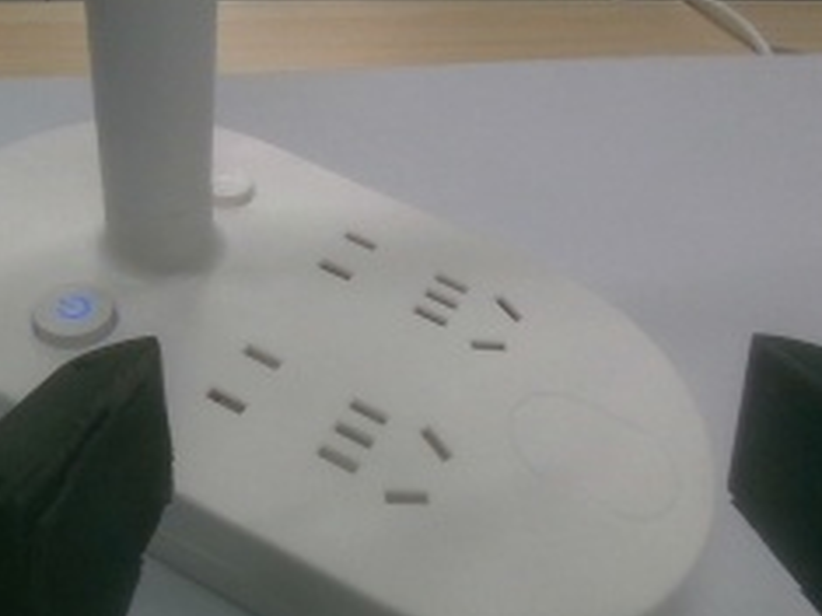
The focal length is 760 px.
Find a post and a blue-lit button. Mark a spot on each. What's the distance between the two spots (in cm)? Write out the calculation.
Post: at (152, 85), depth ≈ 13.2 cm
Blue-lit button: at (71, 313), depth ≈ 14.8 cm
Gap across the image ≈ 4.4 cm
Depth gap = 14.8 - 13.2 = 1.6 cm
Distance = √(gap across the image² + depth gap²) = √(4.4² + 1.6²) = 4.7 cm
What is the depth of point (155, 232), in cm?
15.5
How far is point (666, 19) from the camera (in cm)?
44.0
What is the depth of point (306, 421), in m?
0.144
